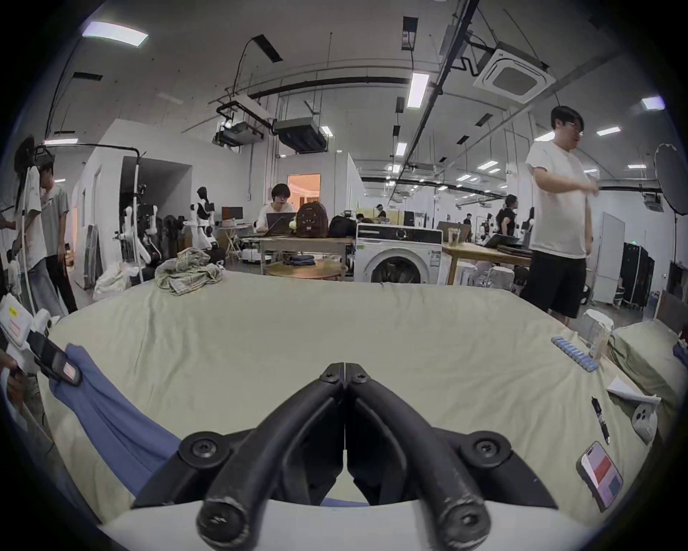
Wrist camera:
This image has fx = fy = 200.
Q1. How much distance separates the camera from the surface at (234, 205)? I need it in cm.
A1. approx. 506 cm

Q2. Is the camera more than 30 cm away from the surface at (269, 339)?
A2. yes

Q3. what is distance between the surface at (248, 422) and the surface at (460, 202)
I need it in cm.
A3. approx. 874 cm

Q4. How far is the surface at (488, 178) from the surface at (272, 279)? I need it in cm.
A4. approx. 909 cm

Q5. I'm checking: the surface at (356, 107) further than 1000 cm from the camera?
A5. no

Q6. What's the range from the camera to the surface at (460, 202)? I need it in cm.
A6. approx. 687 cm

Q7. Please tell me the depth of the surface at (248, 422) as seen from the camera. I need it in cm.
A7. approx. 23 cm

